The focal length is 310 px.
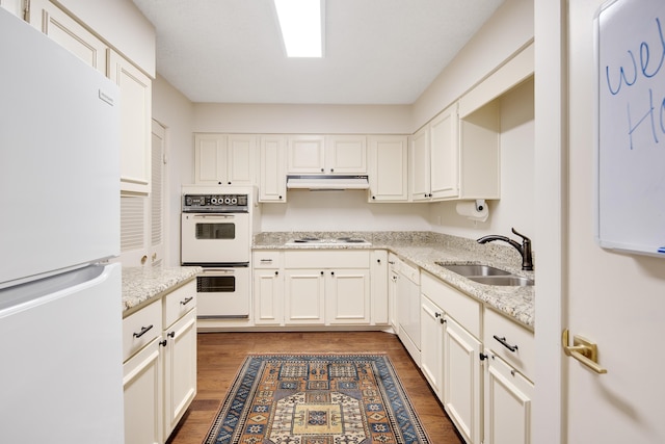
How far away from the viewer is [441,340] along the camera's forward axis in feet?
6.23

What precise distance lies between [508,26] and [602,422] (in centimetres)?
196

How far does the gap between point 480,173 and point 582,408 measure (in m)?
2.03

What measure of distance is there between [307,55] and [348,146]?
1.30 m

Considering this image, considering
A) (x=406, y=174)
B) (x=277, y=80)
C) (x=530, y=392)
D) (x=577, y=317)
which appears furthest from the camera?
(x=406, y=174)

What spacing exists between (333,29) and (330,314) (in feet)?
8.33

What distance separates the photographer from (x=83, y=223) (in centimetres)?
63

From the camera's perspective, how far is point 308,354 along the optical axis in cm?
278

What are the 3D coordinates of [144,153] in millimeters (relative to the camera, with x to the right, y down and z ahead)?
(-1100, -402, 1836)

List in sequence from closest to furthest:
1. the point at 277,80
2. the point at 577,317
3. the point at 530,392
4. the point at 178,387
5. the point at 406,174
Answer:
the point at 577,317
the point at 530,392
the point at 178,387
the point at 277,80
the point at 406,174

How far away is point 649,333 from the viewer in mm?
531

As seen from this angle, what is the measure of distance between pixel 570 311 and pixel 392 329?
2779 mm

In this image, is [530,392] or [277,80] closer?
[530,392]

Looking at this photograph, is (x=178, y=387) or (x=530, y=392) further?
(x=178, y=387)

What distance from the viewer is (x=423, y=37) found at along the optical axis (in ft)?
7.23

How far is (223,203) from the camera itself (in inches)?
125

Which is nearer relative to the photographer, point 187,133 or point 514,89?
point 514,89

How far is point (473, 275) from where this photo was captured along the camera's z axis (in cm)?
228

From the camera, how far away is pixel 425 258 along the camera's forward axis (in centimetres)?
242

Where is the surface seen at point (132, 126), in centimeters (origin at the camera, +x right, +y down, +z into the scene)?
(-111, -53, 173)

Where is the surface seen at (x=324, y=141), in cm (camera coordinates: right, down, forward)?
(-9, -91, 358)

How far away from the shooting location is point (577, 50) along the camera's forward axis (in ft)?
2.21

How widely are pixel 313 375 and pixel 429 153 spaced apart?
2248 mm
